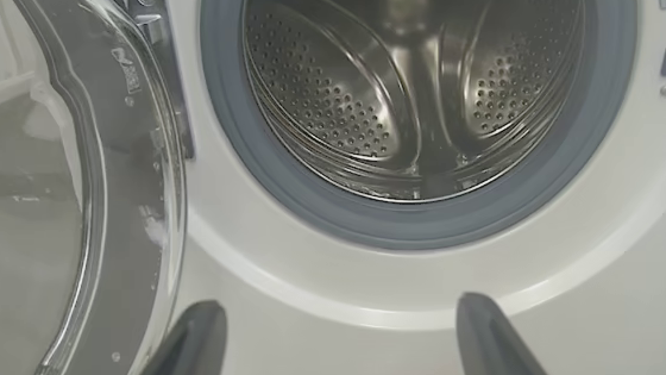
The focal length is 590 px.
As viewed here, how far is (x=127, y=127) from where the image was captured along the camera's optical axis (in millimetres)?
348

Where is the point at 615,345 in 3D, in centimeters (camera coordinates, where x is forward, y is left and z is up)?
(53.1, -26.4, -14.9)

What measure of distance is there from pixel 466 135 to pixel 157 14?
0.277 m

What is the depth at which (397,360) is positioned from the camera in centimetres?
56.2

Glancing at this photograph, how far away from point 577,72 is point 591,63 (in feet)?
0.057

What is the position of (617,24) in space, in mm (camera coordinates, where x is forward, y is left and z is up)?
(421, -207, 118)

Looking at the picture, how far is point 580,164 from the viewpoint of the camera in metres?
0.472

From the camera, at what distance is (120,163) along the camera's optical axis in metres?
0.360

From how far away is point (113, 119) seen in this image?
13.68 inches

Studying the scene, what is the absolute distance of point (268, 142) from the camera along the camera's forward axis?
500 millimetres

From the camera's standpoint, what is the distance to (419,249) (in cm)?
52.7

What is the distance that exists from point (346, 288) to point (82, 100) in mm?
297

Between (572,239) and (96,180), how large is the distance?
0.384m

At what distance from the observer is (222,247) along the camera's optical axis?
53.2 centimetres

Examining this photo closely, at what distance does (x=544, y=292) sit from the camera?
0.519 meters

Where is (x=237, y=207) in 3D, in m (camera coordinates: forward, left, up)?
(0.519, 0.084, -0.019)

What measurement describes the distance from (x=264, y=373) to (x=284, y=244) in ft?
0.481

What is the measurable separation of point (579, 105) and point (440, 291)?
0.206 meters
